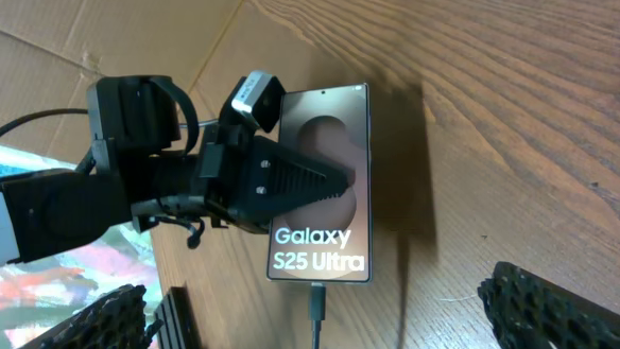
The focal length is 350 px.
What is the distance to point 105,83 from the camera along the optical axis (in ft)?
0.873

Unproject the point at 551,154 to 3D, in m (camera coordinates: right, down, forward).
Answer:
(0.157, -0.013, 0.226)

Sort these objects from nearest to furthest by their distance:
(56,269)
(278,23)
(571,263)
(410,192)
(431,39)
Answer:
1. (571,263)
2. (410,192)
3. (431,39)
4. (278,23)
5. (56,269)

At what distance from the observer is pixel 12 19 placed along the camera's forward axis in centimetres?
54.2

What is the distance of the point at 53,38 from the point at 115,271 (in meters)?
0.592

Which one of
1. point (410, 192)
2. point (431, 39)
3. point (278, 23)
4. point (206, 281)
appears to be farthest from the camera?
point (278, 23)

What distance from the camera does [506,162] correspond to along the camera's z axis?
0.244m

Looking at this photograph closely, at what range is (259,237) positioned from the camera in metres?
0.413

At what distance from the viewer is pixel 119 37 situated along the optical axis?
0.622 metres

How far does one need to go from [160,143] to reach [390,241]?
210 mm

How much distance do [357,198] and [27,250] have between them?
226 millimetres

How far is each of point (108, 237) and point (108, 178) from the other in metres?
0.683

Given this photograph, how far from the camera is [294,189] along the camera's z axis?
250 millimetres

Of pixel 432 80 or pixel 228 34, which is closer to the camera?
pixel 432 80

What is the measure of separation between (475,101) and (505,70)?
0.030m

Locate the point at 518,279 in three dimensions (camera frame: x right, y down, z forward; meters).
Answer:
(0.050, 0.025, 0.083)

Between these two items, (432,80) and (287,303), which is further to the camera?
(287,303)

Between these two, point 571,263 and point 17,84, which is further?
point 17,84

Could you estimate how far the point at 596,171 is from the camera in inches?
8.17

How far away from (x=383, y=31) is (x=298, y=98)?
0.459 feet

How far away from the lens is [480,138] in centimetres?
26.2

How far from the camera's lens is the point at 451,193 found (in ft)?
0.870

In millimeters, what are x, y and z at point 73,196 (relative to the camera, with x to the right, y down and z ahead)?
(-169, 16, 241)
